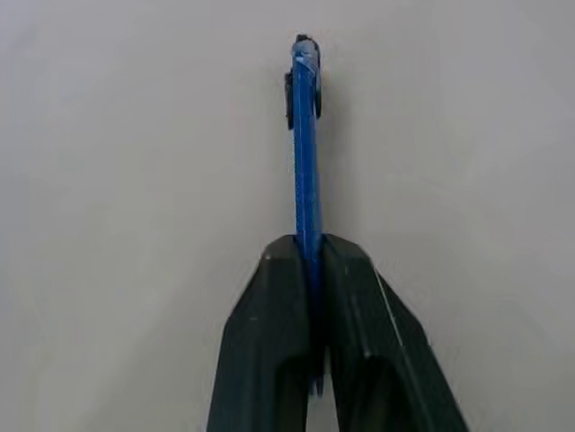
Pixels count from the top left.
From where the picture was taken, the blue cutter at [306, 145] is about 94 mm away.
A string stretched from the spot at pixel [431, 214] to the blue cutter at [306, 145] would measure 43 mm.
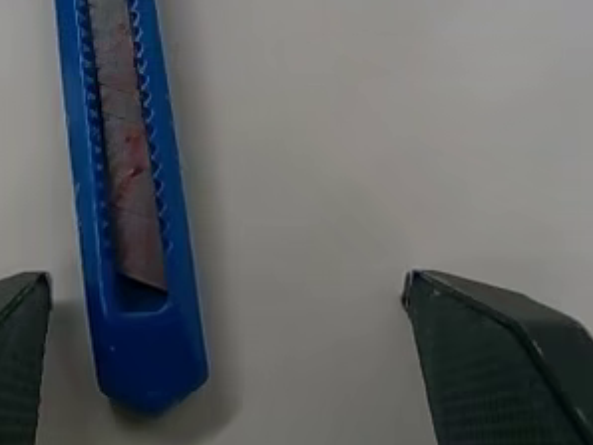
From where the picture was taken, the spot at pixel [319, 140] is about 115 mm away.
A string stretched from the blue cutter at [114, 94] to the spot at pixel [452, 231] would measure 51 mm.
